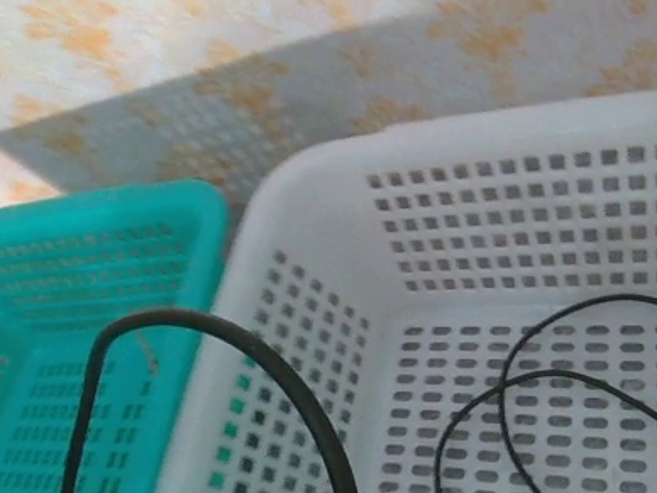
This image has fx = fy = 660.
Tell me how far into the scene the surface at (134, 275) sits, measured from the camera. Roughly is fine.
39 centimetres.
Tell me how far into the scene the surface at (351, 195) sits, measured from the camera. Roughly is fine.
32 centimetres.
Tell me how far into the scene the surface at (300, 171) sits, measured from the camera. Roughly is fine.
31 centimetres.
